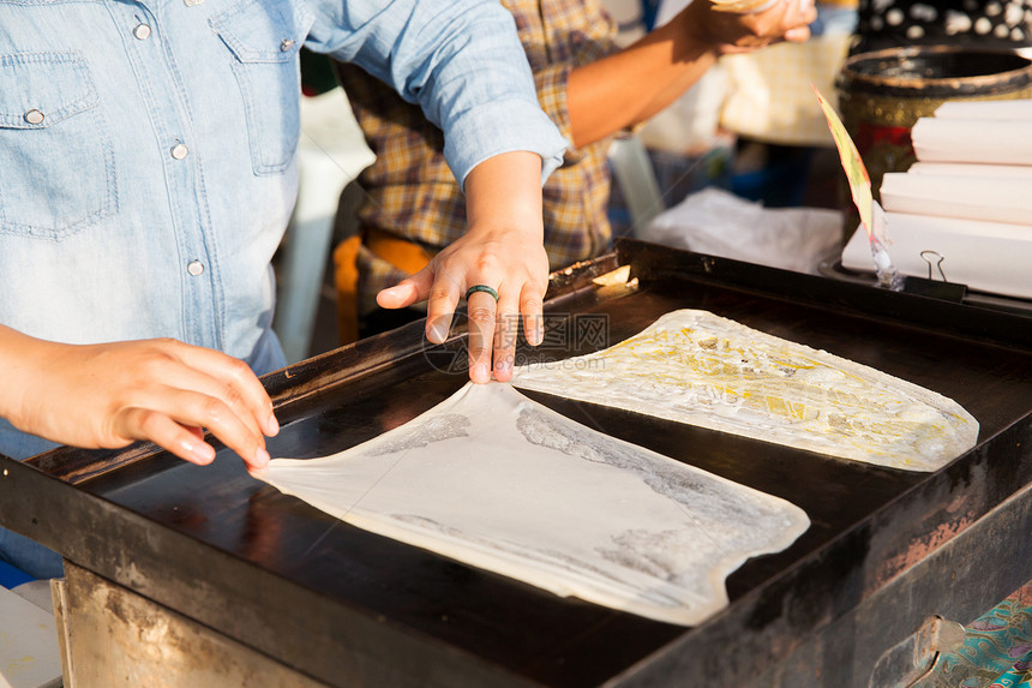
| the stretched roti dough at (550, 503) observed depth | 109.8 centimetres. |
